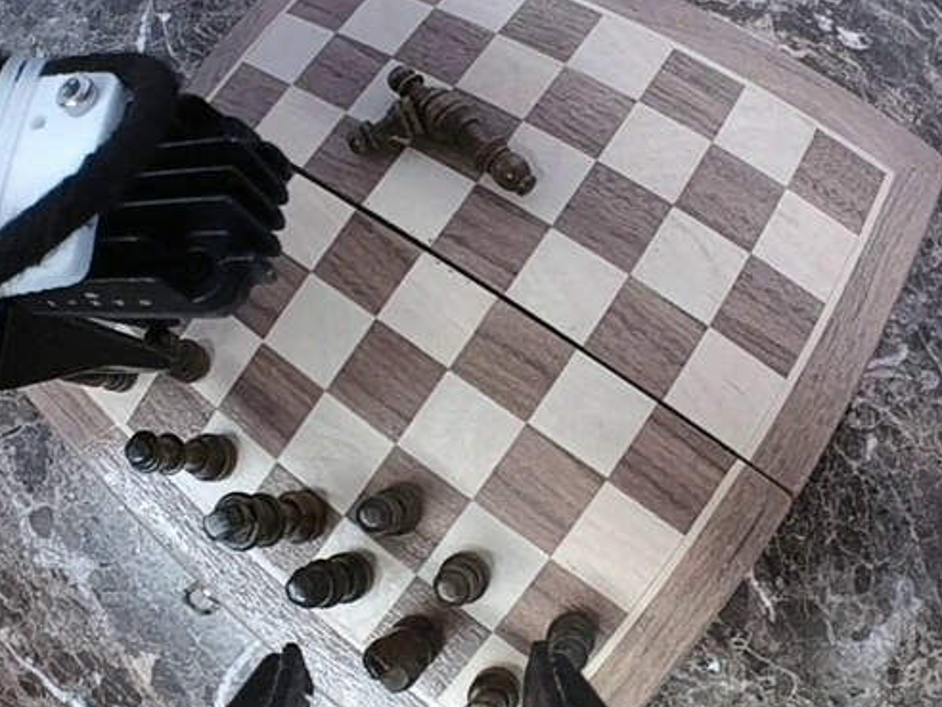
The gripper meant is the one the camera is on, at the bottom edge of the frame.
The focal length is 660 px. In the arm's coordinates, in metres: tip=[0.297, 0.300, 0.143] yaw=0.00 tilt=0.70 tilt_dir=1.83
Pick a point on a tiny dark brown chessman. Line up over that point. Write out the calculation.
Tiny dark brown chessman: at (246, 522)
Where the gripper would land: (488, 595)
Gap right in the picture ~ -0.058 m
Gap up in the picture ~ 0.023 m
Picture right, in the arm's axes = (cos(yaw), sin(yaw)) = (cos(0.00), sin(0.00)) = (1.000, 0.000)
Picture up, in the arm's axes = (-sin(yaw), cos(yaw)) = (0.000, 1.000)
Move = gap right * picture right + gap up * picture up = -0.058 * (1.000, 0.000) + 0.023 * (0.000, 1.000) = (-0.058, 0.023) m
Goal = tip + move = (0.297, 0.300) + (-0.058, 0.023) = (0.239, 0.323) m
Distance to move = sqrt((-0.058)**2 + 0.023**2) = 0.062 m
Lined up before the move (within 0.02 m)? 0.062 >= 0.02, so no
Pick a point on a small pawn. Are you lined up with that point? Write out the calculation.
Small pawn: at (399, 656)
Where the gripper would land: (488, 595)
Gap right in the picture ~ -0.021 m
Gap up in the picture ~ -0.013 m
Picture right, in the arm's axes = (cos(yaw), sin(yaw)) = (cos(0.00), sin(0.00)) = (1.000, 0.000)
Picture up, in the arm's axes = (-sin(yaw), cos(yaw)) = (0.000, 1.000)
Move = gap right * picture right + gap up * picture up = -0.021 * (1.000, 0.000) + (-0.013) * (0.000, 1.000) = (-0.021, -0.013) m
Goal = tip + move = (0.297, 0.300) + (-0.021, -0.013) = (0.276, 0.287) m
Distance to move = sqrt((-0.021)**2 + (-0.013)**2) = 0.025 m
Lined up (within 0.02 m)? 0.025 >= 0.02, so no
